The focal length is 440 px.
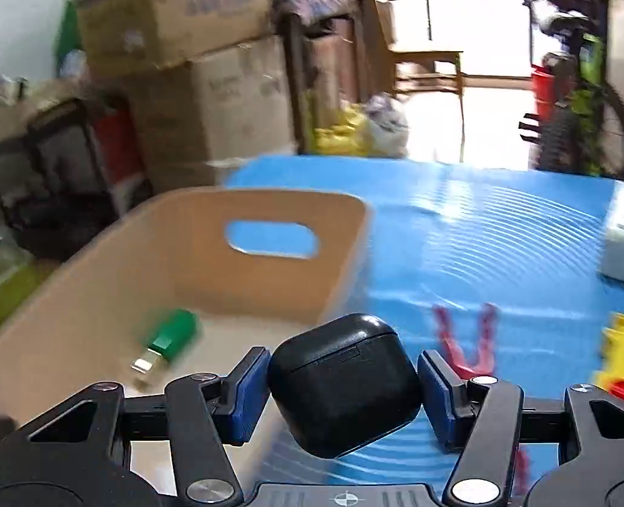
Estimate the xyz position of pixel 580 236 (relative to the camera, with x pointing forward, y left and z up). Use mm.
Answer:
(432, -294, 19)

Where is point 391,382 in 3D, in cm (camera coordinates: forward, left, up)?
(11.8, -2.1, -3.5)

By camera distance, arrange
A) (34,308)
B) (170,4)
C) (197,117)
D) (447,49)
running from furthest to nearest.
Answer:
(447,49) > (197,117) > (170,4) > (34,308)

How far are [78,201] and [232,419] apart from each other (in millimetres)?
1214

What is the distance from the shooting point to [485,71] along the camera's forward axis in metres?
2.819

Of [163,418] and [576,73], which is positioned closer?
[163,418]

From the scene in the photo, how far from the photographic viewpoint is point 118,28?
2.729 feet

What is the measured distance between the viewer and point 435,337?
348 mm

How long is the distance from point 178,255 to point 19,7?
1301 millimetres

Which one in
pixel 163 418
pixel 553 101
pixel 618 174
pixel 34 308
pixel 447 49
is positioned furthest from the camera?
pixel 447 49

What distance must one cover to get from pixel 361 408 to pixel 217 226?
28.7cm

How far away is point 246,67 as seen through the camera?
1.083 m

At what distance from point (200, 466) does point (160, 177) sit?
1.171 meters

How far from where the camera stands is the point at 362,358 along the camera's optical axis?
0.119 metres

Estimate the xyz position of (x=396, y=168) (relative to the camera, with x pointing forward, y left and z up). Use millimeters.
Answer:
(642, -122, 124)

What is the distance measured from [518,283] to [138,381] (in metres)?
0.347

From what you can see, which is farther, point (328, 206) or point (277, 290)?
point (277, 290)

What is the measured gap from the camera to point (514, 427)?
2.83 inches

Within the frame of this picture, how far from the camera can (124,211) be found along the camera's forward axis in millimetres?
1167

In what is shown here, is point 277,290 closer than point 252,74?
Yes

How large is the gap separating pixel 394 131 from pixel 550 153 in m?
1.200

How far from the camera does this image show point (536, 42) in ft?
8.356

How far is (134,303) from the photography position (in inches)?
13.87
